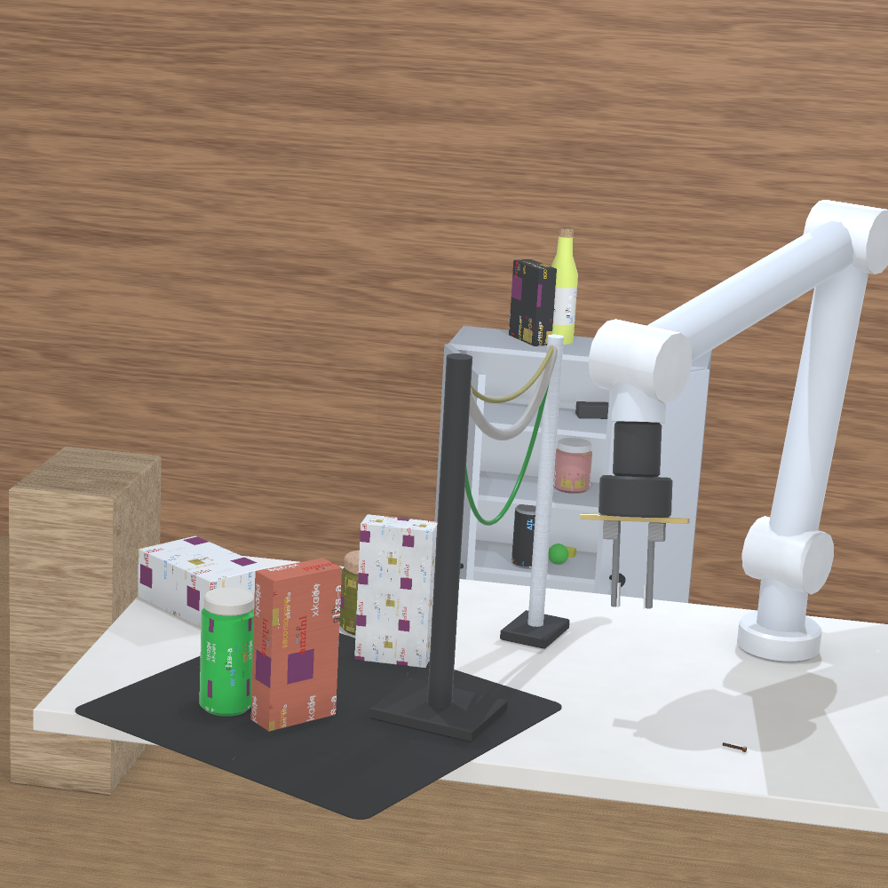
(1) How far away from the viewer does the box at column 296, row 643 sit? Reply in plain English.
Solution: Somewhere near 227 centimetres.
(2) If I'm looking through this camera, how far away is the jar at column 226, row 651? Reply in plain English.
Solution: Somewhere near 228 centimetres.
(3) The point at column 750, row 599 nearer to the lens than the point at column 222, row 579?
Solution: No
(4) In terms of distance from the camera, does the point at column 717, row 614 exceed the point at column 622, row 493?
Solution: Yes
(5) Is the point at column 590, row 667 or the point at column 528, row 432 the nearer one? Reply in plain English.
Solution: the point at column 590, row 667
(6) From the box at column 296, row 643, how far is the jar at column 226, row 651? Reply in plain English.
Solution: That's roughly 8 centimetres.
